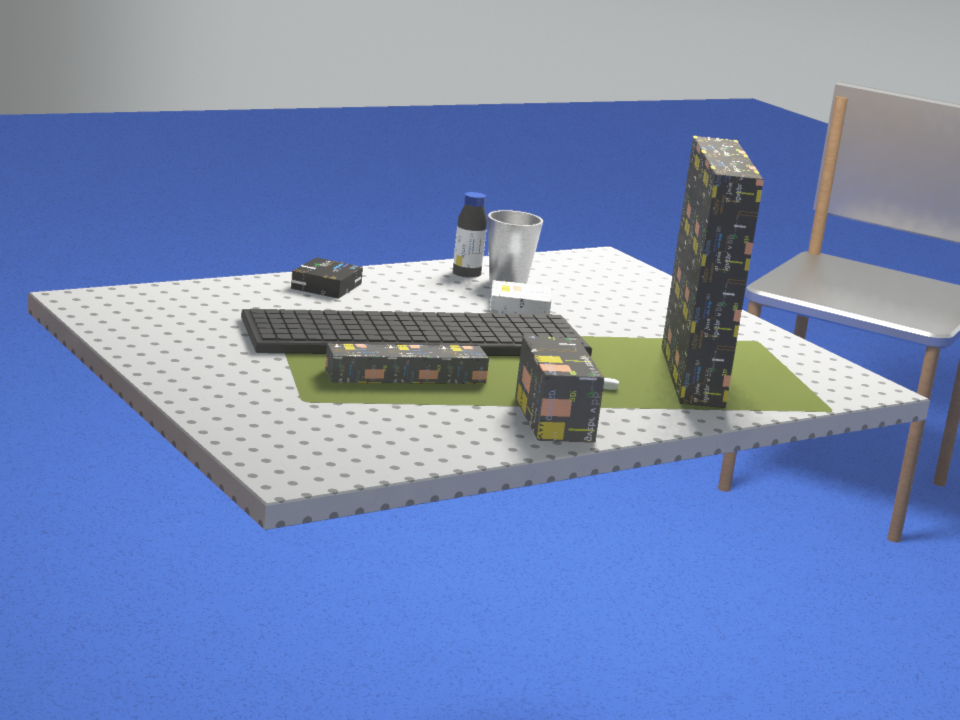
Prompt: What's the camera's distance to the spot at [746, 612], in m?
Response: 3.27 m

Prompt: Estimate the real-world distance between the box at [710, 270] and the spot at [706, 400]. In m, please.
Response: 0.16 m

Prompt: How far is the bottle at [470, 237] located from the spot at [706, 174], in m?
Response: 0.50 m

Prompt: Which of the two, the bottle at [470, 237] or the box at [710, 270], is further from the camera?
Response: the bottle

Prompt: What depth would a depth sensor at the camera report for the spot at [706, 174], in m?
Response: 2.10 m

